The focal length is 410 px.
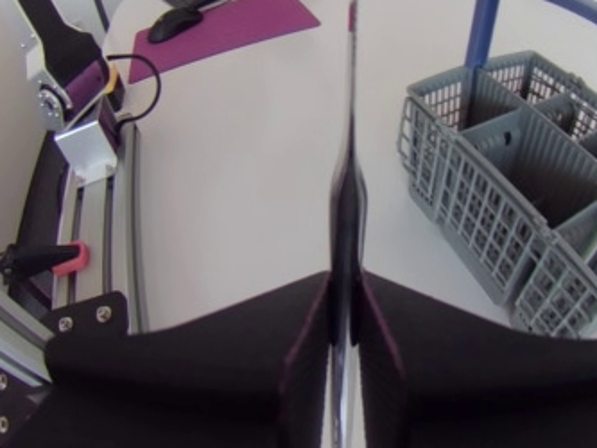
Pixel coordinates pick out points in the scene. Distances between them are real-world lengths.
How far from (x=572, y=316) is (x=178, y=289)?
0.312 metres

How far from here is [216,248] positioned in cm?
38.0

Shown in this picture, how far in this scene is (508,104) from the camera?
28.1 centimetres

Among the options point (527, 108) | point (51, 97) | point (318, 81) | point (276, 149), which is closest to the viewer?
point (527, 108)

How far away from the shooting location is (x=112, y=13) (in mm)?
2290

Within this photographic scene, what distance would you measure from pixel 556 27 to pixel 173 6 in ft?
2.751

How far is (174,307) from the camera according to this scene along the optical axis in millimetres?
346

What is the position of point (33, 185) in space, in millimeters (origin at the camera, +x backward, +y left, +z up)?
(-1894, 1467, 158)

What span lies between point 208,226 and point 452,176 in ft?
0.773

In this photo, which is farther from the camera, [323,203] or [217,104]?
[217,104]

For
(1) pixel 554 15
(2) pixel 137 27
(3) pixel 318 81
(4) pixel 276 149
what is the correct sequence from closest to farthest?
(4) pixel 276 149, (3) pixel 318 81, (1) pixel 554 15, (2) pixel 137 27

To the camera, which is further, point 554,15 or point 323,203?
point 554,15

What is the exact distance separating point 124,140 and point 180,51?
30.1 cm

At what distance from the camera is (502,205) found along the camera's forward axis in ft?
0.765

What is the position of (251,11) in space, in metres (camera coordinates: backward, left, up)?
(-0.730, 0.103, 0.417)

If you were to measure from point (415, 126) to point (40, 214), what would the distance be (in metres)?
1.995

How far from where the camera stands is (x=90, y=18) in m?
2.284

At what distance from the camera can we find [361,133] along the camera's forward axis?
1.469 feet

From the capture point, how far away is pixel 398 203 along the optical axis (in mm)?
378

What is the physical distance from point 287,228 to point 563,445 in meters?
0.347

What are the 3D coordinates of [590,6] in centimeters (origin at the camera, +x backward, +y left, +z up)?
(-16.0, -16.2, 11.9)

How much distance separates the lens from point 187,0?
0.810 meters
